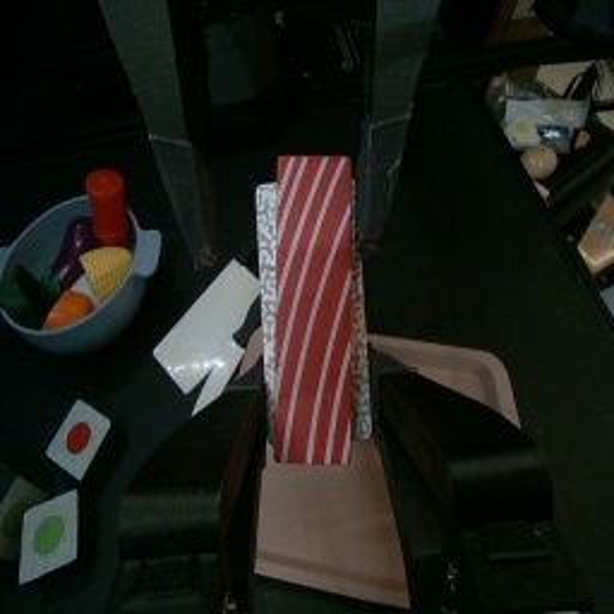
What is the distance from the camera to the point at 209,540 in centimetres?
7.0

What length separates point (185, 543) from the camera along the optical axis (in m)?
0.069

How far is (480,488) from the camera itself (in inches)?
2.84

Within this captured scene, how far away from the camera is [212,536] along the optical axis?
0.069m

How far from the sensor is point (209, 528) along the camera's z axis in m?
0.069

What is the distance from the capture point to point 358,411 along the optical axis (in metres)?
0.130

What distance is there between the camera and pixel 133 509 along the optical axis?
0.230ft

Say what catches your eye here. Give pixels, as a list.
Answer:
- salmon (315, 308)

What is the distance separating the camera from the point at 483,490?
7.2 centimetres
